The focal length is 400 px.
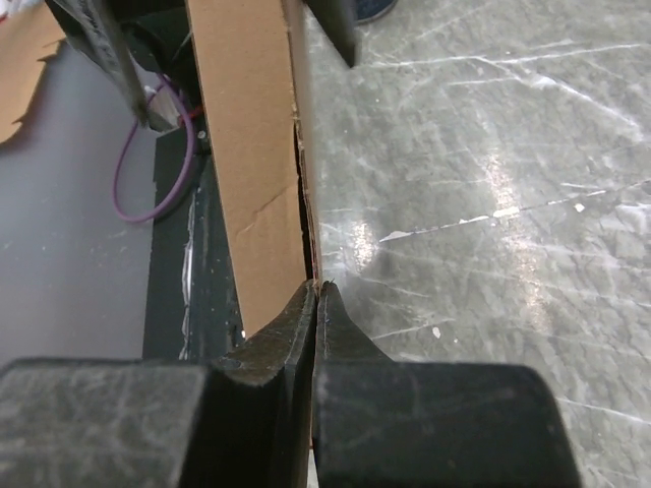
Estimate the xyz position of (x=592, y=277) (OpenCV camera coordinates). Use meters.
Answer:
(0.183, 0.025, 0.280)

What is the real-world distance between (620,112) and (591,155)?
43 mm

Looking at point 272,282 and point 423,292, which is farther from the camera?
point 423,292

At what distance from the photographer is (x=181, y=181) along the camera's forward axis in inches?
17.36

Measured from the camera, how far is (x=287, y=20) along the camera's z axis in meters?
0.119

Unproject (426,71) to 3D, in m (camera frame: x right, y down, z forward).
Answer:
(0.092, -0.167, 0.391)

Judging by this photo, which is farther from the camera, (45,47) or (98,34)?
(45,47)

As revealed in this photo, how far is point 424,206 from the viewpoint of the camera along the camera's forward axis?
0.344 m

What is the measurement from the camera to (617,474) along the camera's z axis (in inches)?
9.44

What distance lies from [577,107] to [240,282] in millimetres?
318

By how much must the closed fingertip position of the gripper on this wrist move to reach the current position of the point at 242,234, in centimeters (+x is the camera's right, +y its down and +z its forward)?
(-2.8, -2.1, -0.3)

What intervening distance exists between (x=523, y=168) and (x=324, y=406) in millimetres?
340

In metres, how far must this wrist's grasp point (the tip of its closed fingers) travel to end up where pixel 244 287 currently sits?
0.029

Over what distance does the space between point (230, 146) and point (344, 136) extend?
0.279m

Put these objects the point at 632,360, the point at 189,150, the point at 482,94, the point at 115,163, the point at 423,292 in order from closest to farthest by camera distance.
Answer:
the point at 632,360, the point at 423,292, the point at 482,94, the point at 189,150, the point at 115,163

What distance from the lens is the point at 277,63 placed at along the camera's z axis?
0.405 feet

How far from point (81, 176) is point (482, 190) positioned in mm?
503

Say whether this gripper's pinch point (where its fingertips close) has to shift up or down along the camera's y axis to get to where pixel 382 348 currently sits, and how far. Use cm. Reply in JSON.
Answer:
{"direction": "down", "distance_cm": 6.6}

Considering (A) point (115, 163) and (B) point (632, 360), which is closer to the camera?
(B) point (632, 360)

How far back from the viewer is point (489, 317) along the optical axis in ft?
0.968

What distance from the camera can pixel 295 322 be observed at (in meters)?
0.101

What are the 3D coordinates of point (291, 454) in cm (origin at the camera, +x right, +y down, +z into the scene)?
(-0.7, 3.6, 6.7)

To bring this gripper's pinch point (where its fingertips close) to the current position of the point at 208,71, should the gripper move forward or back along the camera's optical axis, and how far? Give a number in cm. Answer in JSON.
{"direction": "back", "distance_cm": 2.2}

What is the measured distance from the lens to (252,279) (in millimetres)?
153

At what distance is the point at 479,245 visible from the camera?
12.43 inches

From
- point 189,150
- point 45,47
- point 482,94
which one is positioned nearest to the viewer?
point 482,94

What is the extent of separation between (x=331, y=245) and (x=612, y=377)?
228mm
